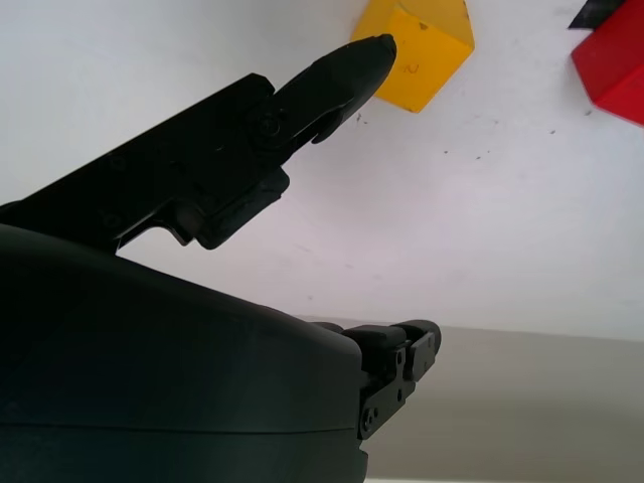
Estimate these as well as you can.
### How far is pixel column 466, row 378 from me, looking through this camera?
63.3 centimetres

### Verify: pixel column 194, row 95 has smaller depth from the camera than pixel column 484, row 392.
Yes

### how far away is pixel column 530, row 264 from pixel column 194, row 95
43.5 centimetres

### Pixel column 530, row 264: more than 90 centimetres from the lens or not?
No

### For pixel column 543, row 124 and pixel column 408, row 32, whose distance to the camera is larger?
Pixel column 543, row 124

